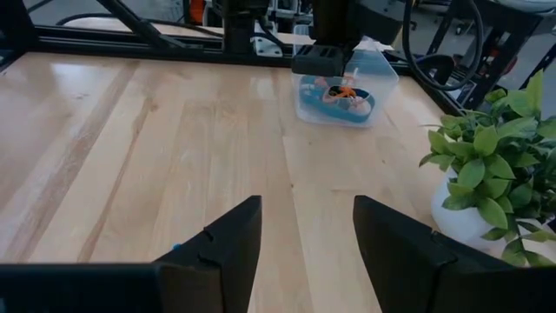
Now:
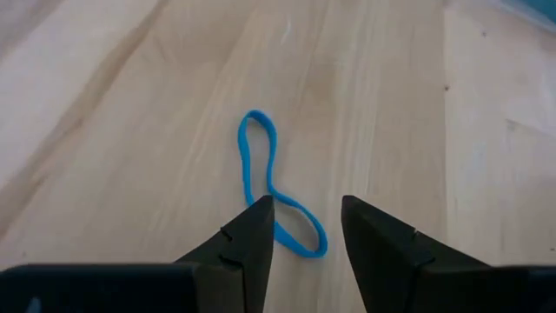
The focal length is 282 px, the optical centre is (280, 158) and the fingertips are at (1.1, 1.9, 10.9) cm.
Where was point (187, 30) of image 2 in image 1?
[128, 212]
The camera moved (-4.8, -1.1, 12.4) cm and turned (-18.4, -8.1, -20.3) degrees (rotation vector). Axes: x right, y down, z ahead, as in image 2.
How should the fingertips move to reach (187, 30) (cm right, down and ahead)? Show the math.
Match in image 1: (128, 212)
Lens distortion: small
With the camera's turn undone = (128, 212) rotated by (18.4, 8.1, 20.3) degrees = (180, 75)
Disparity in y = 75 - 30 = 45 px
Pixels from centre = 75 - 158 = -83 px
Depth = (focal length * move down - pixels from centre * move ahead) / disparity = (282 * (-1.1) - (-83) * 12.4) / 45 = (-310.2 - (-1029.2)) / 45 = 719 / 45 = 16.0 cm
Right of the camera = (x - centre x) * depth / focal length = (187 - 280) * 16.0 / 282 = -5.3 cm
Down from the camera = (y - centre y) * depth / focal length = (30 - 158) * 16.0 / 282 = -7.3 cm
Offset = (right, down, depth) - fingertips = (-5.3, -7.3, 16.0) - (1.1, 1.9, 10.9) = (-6.4, -9.2, 5.1) cm
Would the fingertips close on that exact spot? no
